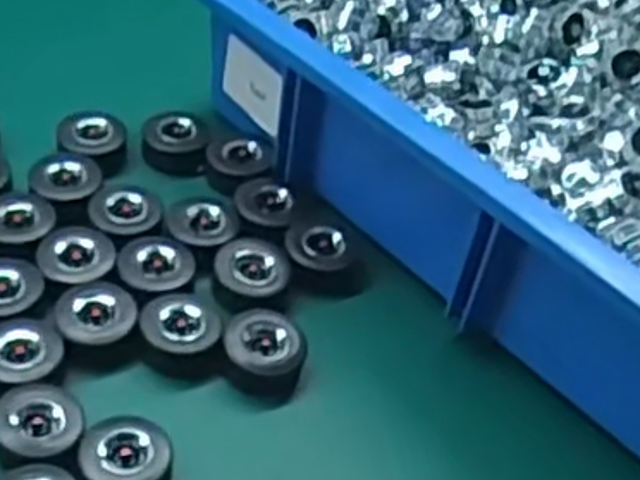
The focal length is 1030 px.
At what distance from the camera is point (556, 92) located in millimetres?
553

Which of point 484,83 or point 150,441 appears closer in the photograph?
point 150,441

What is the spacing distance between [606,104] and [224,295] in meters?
0.220

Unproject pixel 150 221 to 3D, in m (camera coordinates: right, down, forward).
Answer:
(-0.083, -0.009, 0.502)

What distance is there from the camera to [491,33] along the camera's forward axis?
55.2 centimetres

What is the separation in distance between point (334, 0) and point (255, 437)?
231 millimetres

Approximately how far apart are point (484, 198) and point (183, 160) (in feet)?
0.605

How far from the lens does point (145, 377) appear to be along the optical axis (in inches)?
17.83

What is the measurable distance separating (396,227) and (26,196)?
0.182 metres

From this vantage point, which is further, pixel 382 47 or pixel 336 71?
pixel 382 47

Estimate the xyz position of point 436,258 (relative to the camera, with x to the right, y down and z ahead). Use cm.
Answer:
(5.3, 0.9, 48.3)

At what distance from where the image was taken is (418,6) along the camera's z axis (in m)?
0.549

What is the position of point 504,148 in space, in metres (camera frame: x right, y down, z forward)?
(0.091, -0.045, 0.522)

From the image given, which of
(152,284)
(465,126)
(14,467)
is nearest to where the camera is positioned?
(14,467)

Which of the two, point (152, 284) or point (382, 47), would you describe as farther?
point (382, 47)

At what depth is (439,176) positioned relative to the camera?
45.2cm

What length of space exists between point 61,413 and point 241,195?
0.161m

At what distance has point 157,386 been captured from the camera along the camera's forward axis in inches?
17.79

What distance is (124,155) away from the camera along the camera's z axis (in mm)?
558

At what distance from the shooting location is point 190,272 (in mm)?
486

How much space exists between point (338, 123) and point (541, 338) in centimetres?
13.8

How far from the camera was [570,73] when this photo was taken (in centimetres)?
56.0

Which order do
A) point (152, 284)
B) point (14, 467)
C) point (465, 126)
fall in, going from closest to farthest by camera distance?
point (14, 467), point (152, 284), point (465, 126)
